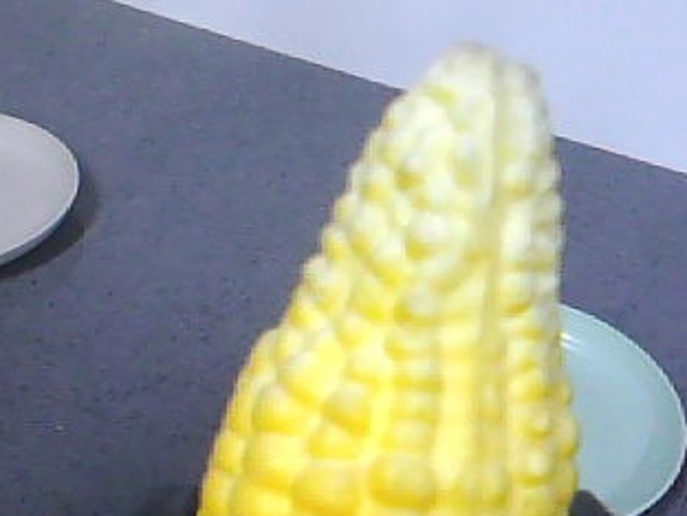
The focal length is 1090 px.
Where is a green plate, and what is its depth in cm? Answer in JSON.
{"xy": [628, 406], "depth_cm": 70.0}
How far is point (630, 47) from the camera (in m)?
0.901
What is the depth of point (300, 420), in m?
0.097
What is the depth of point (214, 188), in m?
0.856
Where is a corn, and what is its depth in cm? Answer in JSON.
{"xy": [388, 486], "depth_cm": 9.1}
